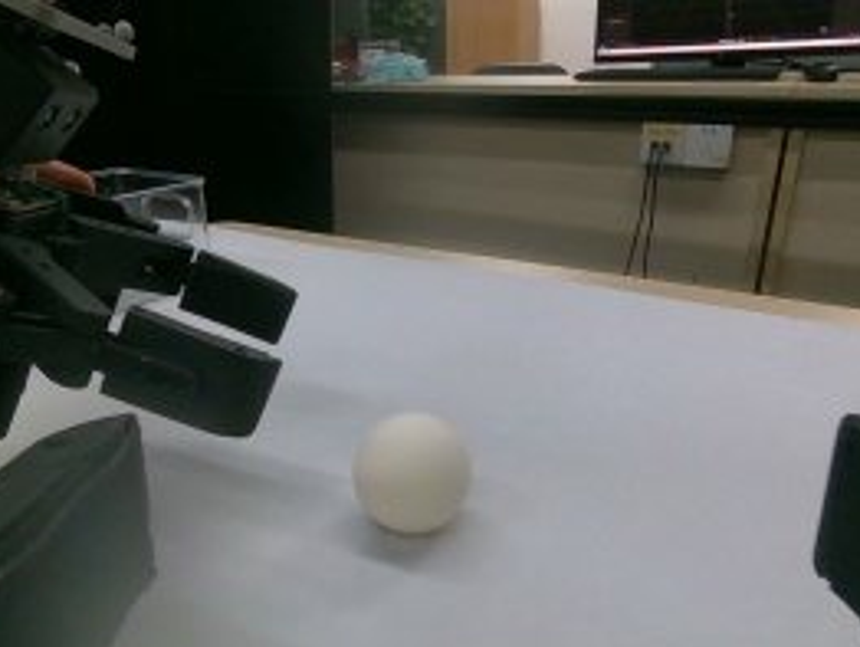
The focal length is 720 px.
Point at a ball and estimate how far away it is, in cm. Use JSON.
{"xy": [411, 474], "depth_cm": 22.6}
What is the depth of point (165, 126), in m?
1.157
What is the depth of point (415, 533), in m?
0.245
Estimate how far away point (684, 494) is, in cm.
26.2
